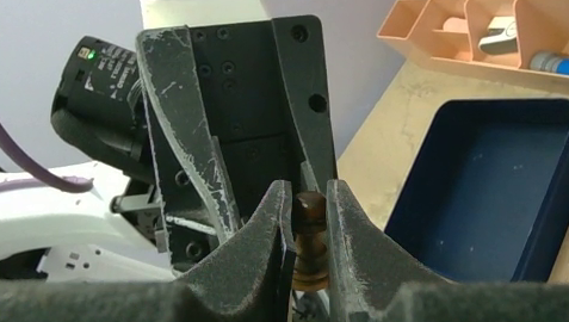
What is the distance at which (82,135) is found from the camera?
0.299 metres

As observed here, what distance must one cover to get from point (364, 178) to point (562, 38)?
13.00 inches

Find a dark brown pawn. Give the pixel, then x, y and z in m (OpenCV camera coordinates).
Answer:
(311,235), at (0.007, 0.018, 0.128)

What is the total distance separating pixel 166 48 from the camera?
20.5cm

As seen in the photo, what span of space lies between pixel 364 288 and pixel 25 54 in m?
0.720

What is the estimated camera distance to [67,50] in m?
0.695

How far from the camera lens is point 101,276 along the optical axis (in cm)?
53.3

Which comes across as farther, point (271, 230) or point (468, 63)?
point (468, 63)

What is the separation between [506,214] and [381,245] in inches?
18.12

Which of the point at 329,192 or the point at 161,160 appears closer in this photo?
the point at 329,192

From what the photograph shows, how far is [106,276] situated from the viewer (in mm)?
534

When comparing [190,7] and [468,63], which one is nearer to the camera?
[190,7]

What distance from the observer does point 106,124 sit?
28.8 centimetres

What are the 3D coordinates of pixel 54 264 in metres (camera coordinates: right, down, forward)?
(-0.215, 0.096, 0.503)

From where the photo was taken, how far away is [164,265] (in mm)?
568

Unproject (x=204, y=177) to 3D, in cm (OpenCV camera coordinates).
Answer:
(-2.7, 0.5, 18.0)

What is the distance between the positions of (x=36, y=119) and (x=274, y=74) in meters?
0.596

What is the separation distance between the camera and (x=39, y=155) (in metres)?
0.731
